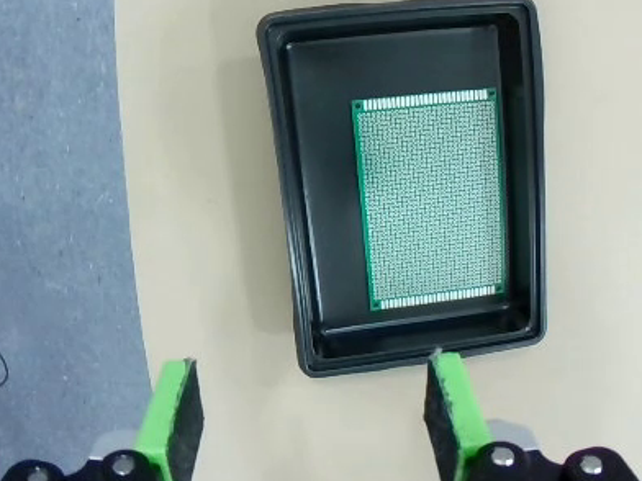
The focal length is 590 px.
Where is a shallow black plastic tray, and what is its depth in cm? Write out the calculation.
Position in the image: (330, 56)
Opposite edges: (282, 196), (542, 163)
Size in the image = sqrt((542 - 282)^2 + (196 - 163)^2) = 262 px
Real size ≈ 13.4 cm
Distance = focal length * real size / size in the image = 590 * 13.4 / 262 = 30.2 cm
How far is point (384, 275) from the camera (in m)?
0.329
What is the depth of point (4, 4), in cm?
109.0
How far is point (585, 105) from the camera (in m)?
0.312
